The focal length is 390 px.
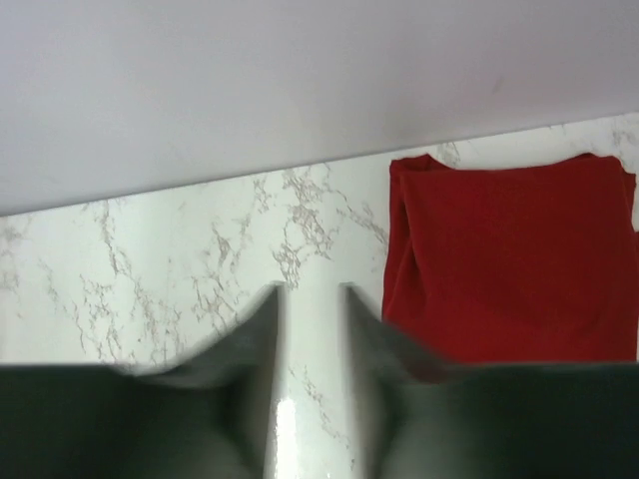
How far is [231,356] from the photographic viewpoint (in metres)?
0.082

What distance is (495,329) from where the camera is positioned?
1.049 feet

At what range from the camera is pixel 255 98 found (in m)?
0.321

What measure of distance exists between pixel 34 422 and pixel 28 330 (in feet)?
1.905

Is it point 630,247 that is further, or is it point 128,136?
point 128,136

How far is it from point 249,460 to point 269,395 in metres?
0.026

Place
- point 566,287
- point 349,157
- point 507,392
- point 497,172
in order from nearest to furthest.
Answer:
point 507,392 → point 566,287 → point 497,172 → point 349,157

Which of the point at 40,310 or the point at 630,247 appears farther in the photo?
the point at 40,310

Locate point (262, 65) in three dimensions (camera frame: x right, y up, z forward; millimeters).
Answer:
(-41, 128, 285)

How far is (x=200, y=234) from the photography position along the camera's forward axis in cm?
45.3

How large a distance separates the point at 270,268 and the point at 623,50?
34.8 centimetres

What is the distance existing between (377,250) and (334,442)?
18.4cm

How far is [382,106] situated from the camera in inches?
13.31

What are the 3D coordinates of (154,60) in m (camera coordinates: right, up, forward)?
(-0.116, 0.128, 0.275)

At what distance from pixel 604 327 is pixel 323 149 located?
0.966ft

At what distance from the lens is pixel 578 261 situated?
1.037 ft

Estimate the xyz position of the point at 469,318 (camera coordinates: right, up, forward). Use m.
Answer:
(0.127, -0.066, 0.325)

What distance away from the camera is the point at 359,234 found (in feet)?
1.313

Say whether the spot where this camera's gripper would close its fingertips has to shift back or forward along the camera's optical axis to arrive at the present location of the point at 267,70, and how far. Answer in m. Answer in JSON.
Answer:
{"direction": "forward", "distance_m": 0.141}

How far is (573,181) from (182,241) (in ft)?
1.314

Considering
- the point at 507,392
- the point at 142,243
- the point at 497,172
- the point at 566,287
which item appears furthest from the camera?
the point at 142,243

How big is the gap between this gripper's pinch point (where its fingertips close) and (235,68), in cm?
21.0

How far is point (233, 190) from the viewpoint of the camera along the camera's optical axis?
0.455 meters

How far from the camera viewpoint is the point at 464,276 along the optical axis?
0.328 m

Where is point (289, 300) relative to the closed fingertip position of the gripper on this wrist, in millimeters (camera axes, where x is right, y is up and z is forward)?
(-28, -42, 254)

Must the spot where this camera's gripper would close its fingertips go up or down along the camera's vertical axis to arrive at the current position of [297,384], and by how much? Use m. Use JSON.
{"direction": "down", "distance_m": 0.120}

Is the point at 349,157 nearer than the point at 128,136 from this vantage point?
No
